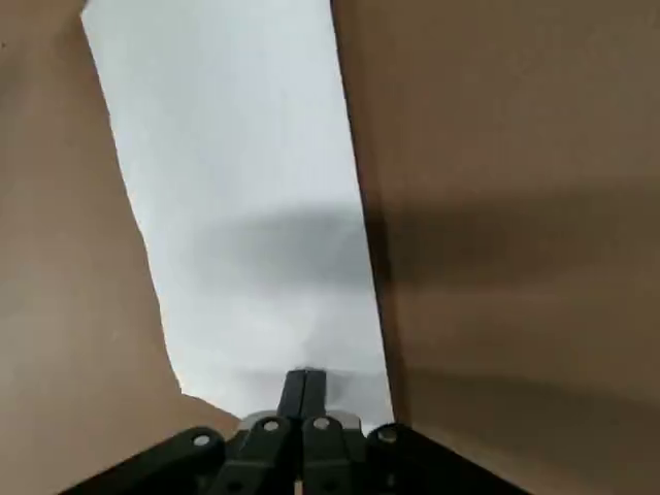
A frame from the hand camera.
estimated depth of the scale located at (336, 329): No scale visible.
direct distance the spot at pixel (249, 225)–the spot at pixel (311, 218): 3 centimeters.
